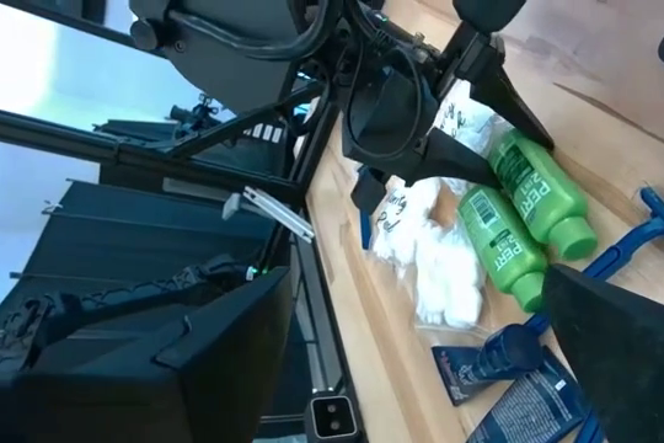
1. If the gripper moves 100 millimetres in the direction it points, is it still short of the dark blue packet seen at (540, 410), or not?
No
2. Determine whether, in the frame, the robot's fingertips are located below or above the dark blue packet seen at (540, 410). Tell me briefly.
The robot's fingertips appear above the dark blue packet seen at (540, 410) in the frame.
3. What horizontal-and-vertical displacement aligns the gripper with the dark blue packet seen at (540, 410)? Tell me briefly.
Approximately 76 millimetres to the right and 128 millimetres down.
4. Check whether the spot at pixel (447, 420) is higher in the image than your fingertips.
No.
